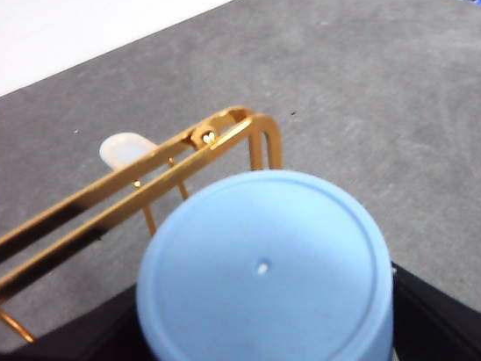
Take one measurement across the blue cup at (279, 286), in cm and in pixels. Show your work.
Actual size ≈ 5.5 cm
Edge pixels: (137, 286), (391, 286)
Size in the image = 391 - 137 = 254 px
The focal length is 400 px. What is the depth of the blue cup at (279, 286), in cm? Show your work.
Distance from the camera = focal length · actual size / size in the image = 400 · 5.5 / 254 = 8.7 cm
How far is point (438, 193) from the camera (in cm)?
33.9
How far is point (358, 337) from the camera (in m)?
0.077
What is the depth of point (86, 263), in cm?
30.9
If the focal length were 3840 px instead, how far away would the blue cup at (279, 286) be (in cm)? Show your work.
Distance from the camera = focal length · actual size / size in the image = 3840 · 5.5 / 254 = 83.1 cm
